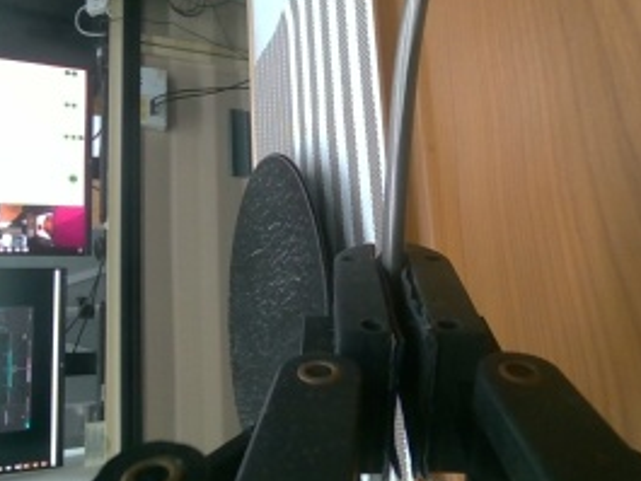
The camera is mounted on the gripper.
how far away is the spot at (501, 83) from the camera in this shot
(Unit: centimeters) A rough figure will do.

16 centimeters

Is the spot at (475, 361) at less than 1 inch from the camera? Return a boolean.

False

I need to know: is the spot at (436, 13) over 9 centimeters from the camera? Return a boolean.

True

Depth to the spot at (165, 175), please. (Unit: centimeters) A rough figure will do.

144 centimeters

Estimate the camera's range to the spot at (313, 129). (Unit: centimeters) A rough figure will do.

32 centimeters

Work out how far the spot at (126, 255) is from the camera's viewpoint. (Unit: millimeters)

1074 millimeters

